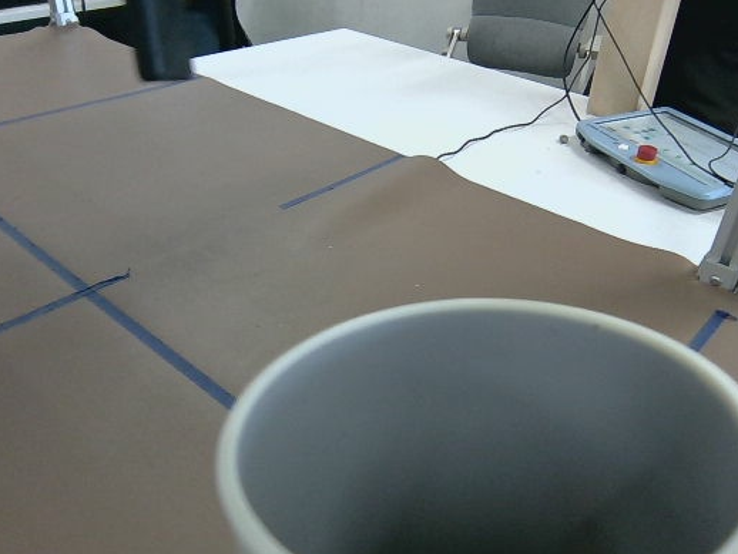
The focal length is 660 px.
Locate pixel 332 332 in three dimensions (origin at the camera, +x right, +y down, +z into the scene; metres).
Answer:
(-0.007, 0.011, 0.131)

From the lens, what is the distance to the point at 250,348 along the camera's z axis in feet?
1.626

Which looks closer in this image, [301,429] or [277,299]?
[301,429]

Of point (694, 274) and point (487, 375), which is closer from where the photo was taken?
point (487, 375)

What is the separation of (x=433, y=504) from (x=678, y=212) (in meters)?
0.873

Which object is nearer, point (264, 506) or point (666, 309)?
point (264, 506)

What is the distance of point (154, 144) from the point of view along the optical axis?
0.806 metres

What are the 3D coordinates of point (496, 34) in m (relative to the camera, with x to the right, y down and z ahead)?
(0.445, -0.845, 2.296)

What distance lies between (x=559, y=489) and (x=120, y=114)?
861mm

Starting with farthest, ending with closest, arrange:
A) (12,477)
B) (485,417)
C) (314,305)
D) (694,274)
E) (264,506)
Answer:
(694,274) → (314,305) → (12,477) → (485,417) → (264,506)

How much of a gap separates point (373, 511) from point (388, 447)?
16 millimetres

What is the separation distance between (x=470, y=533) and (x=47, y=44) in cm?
122.2

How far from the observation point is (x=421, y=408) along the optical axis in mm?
144

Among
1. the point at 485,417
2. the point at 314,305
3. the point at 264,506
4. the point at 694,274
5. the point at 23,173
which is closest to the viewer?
the point at 264,506

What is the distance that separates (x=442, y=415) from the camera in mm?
145

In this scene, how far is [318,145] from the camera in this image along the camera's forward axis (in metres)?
0.813

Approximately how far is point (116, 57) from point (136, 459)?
87.4cm

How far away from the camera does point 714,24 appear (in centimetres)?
132.8

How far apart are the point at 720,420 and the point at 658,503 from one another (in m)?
0.023

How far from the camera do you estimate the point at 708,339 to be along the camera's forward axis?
1.679ft

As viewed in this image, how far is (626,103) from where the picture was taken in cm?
117.6

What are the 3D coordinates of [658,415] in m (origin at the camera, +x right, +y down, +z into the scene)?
(0.059, 0.028, 0.131)

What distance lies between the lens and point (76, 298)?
0.547 m
